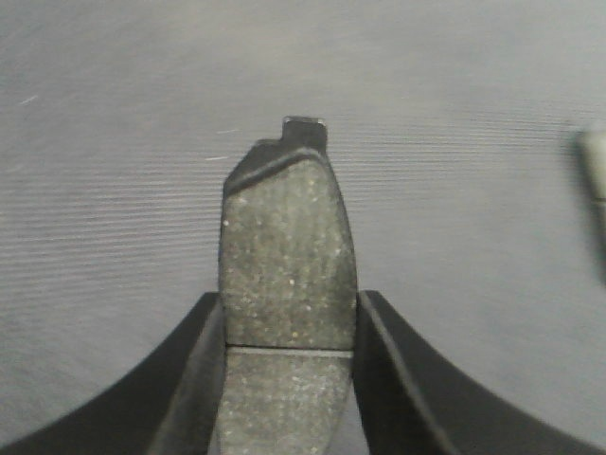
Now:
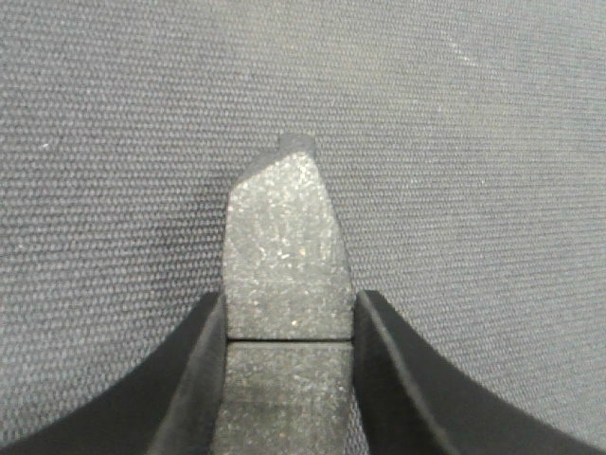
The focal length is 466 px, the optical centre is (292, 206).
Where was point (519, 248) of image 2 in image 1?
[401, 192]
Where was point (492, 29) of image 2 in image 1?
[387, 25]
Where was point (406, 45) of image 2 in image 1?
[316, 35]
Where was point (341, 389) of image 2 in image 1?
moved
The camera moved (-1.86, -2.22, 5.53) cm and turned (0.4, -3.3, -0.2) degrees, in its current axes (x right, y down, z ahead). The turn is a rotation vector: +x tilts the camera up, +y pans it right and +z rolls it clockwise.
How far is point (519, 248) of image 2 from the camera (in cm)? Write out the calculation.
In image 1: (401, 192)
Lens distortion: small
Corrected for the turn = (401, 192) rotated by (-0.4, 3.3, 0.2) degrees = (430, 196)
Shift in x = 430 - 519 = -89 px
Pixels from centre = 430 - 292 = 138 px
Depth = (focal length * move right - pixels from centre * move ahead) / shift = (466 * (-1.86) - 138 * 5.53) / (-89) = (-866.76 - 763.14) / (-89) = -1629.9 / (-89) = 18.3 cm
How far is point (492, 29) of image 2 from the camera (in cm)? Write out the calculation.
In image 1: (387, 25)
Lens distortion: small
Corrected for the turn = (387, 25) rotated by (-0.4, 3.3, 0.2) degrees = (416, 27)
Shift in x = 416 - 492 = -76 px
Pixels from centre = 416 - 292 = 124 px
Depth = (focal length * move right - pixels from centre * move ahead) / shift = (466 * (-1.86) - 124 * 5.53) / (-76) = (-866.76 - 685.72) / (-76) = -1552.48 / (-76) = 20.4 cm
